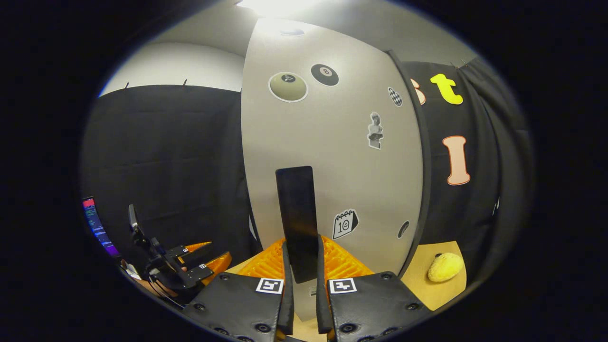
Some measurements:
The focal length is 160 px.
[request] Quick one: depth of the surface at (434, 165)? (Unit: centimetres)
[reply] 56 centimetres
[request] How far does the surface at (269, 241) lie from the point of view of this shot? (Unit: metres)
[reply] 0.12 metres
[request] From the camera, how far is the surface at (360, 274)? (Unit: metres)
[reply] 0.08 metres
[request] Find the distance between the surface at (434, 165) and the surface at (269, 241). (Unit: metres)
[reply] 0.83 metres
